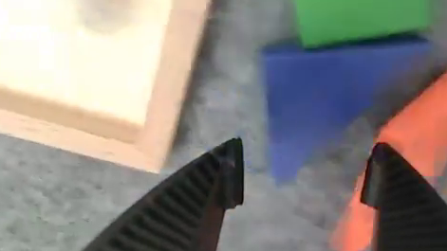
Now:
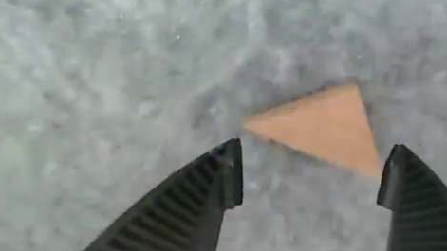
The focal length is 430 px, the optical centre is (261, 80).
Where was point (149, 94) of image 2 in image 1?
hidden
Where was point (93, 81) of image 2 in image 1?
hidden
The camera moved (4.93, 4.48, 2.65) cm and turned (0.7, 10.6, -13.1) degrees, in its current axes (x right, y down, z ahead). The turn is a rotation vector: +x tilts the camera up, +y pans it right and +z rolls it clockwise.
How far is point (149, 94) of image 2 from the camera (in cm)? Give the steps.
Same point in image 1: hidden, so can't triangulate
Estimated depth ~ 13.0 cm
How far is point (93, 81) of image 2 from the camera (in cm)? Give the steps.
Same point in image 1: hidden, so can't triangulate
Estimated depth ~ 12.8 cm
